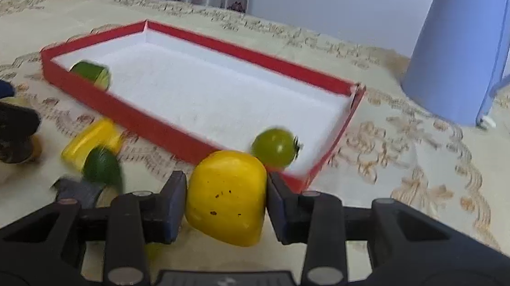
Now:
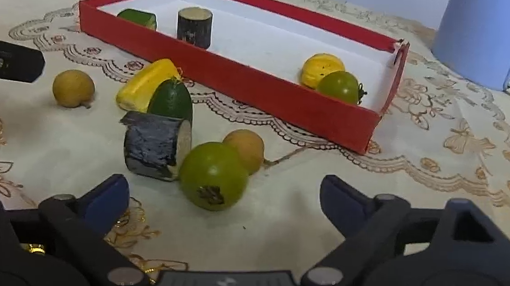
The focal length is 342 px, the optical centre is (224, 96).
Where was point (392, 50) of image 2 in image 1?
[349, 94]
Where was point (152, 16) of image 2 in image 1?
[104, 68]
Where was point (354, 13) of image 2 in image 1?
[324, 48]
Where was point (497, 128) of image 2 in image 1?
[459, 172]
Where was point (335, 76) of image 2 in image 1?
[270, 133]
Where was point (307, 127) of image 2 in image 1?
hidden
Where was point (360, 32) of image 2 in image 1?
[316, 76]
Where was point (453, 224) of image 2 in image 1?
on the gripper
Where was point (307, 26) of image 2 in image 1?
[264, 70]
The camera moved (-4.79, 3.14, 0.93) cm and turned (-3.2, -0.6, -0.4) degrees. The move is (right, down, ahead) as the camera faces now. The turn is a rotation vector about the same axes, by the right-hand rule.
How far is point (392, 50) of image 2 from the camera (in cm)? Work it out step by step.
Match in image 1: (349, 94)
Lens distortion: too large to triangulate
Depth ≈ 35.6 cm
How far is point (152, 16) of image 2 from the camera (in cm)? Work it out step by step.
Match in image 1: (104, 68)
Lens distortion: too large to triangulate
Depth ≈ 32.2 cm
